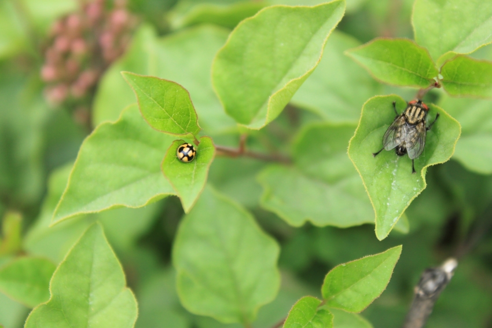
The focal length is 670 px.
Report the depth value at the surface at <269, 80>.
As far as I can tell, the surface at <269, 80> is 14.0 centimeters from the camera.
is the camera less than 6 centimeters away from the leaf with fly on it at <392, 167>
no
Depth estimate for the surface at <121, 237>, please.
The estimated depth of the surface at <121, 237> from the camera is 19.1 centimeters.
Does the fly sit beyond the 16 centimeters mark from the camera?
no
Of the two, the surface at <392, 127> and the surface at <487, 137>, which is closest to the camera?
Of the surface at <392, 127> and the surface at <487, 137>, nearest the camera position is the surface at <392, 127>.
